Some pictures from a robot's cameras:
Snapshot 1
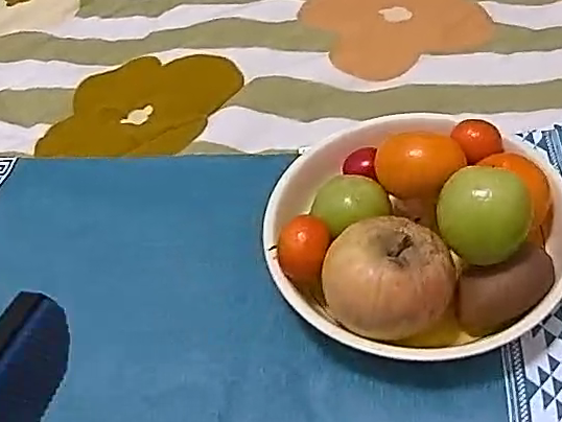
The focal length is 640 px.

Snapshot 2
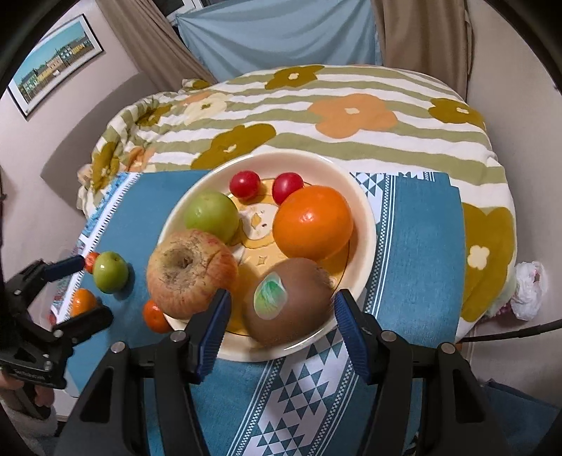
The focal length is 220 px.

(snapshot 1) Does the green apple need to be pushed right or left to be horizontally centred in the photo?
left
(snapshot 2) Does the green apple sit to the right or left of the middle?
left
